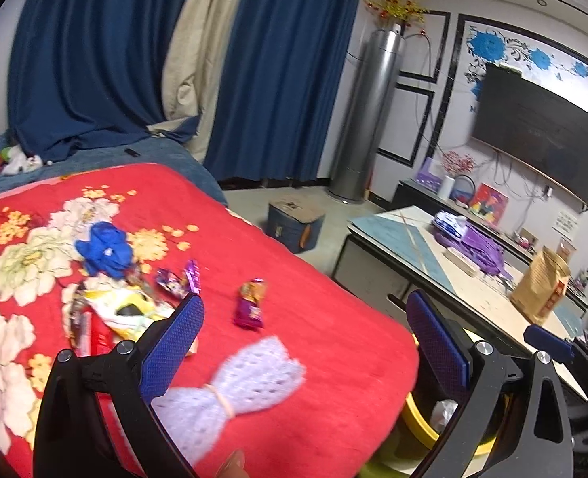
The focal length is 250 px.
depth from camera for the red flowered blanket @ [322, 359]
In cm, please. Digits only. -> 22.8
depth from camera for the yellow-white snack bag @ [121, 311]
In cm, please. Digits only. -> 18.1
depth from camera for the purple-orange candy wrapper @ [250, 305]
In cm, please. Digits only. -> 24.6
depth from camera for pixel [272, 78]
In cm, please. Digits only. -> 163.8
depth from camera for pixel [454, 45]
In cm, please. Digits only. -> 145.6
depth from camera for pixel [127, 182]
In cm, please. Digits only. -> 45.2
